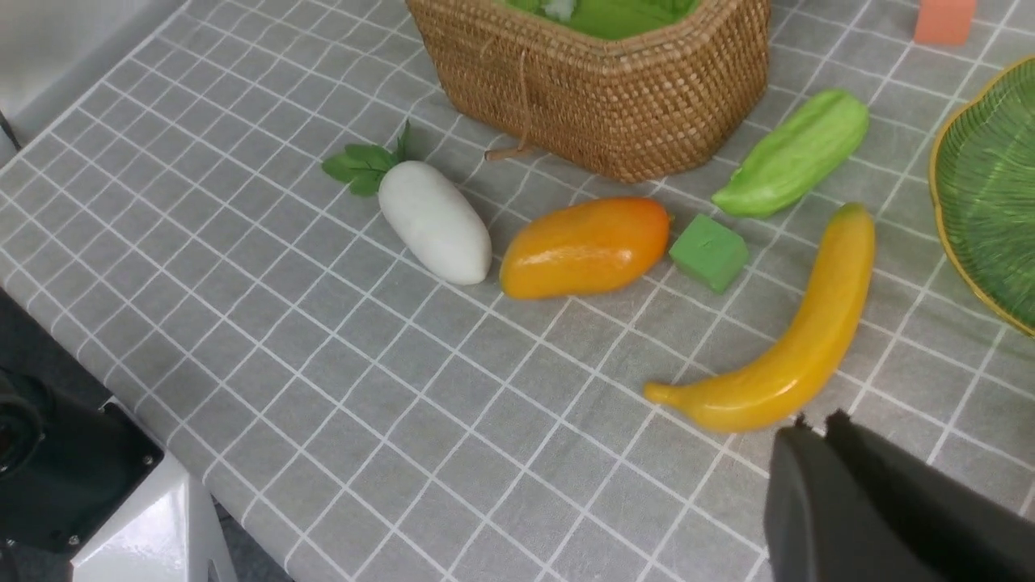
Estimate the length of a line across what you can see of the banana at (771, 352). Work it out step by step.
Actual span ≈ 15.0 cm
Opposite edges: (695, 422), (873, 261)
Span in pixels = √((873 - 695)² + (422 - 261)²) = 240 px
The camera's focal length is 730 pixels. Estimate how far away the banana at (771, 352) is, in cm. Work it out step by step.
Depth = focal length × actual span / span in pixels = 730 × 15.0 / 240 = 45.6 cm
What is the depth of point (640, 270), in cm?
49.3
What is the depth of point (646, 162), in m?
0.540
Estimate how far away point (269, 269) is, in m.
0.624
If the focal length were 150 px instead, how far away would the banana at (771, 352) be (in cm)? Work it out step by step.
Depth = focal length × actual span / span in pixels = 150 × 15.0 / 240 = 9.4 cm
